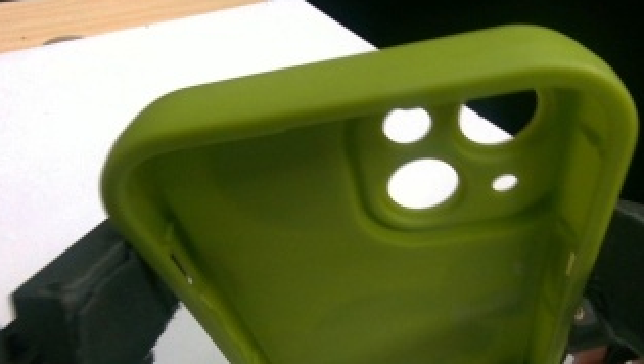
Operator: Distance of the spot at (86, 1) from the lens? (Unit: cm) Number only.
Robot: 41.5
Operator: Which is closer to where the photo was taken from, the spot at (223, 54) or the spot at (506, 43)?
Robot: spot at (506, 43)
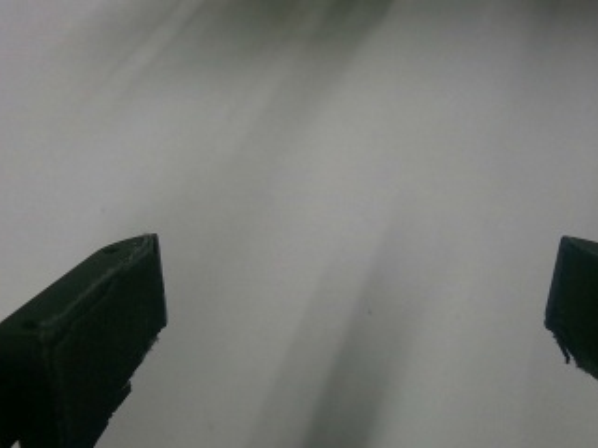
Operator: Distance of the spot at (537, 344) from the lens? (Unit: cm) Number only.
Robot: 15.9
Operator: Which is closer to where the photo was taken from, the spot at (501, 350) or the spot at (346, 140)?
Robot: spot at (501, 350)
